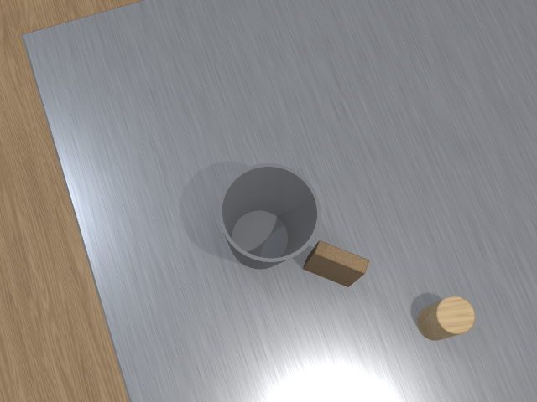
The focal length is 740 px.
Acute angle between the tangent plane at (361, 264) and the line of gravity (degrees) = 90 deg
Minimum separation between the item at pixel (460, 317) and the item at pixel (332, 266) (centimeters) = 6.6 centimeters
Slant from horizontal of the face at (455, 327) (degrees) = 0 deg
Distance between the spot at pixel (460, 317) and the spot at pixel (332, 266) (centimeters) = 11.0 centimeters
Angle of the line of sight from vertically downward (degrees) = 17 deg
